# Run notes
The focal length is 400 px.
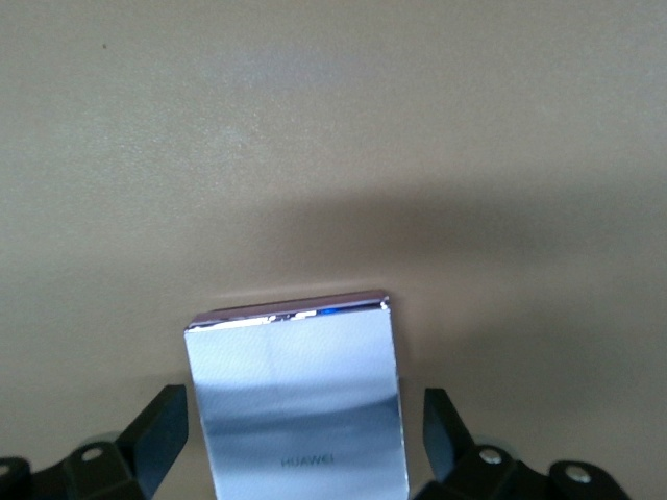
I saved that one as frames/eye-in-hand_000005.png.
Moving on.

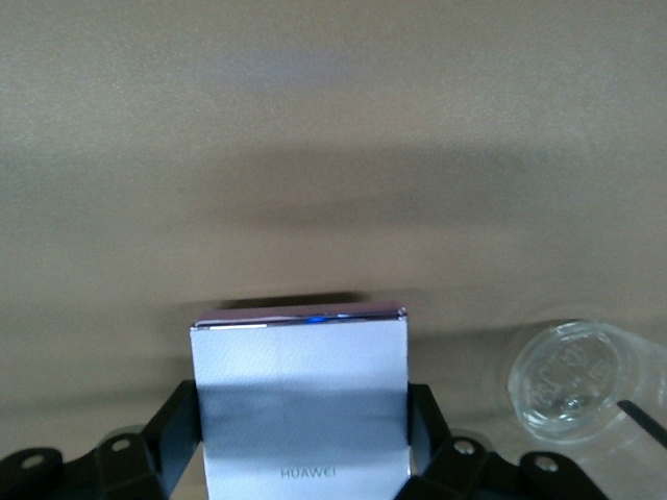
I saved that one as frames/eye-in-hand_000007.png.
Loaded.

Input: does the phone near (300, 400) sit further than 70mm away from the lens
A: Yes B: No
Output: A
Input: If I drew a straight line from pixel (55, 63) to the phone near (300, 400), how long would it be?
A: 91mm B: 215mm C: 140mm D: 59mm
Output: C
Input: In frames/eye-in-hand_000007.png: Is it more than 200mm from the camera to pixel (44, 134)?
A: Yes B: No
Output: B
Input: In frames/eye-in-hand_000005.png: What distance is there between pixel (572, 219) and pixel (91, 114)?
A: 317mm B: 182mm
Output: B
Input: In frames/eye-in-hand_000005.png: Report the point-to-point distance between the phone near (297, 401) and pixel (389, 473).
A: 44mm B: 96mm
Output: A
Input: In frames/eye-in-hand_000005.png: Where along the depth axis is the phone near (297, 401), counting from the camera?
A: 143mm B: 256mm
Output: A
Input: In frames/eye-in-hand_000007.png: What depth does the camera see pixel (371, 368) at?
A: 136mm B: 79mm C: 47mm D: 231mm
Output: A
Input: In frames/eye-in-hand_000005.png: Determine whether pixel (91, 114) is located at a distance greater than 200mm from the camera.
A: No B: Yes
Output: A
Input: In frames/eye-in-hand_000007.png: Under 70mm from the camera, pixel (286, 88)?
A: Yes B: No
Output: B
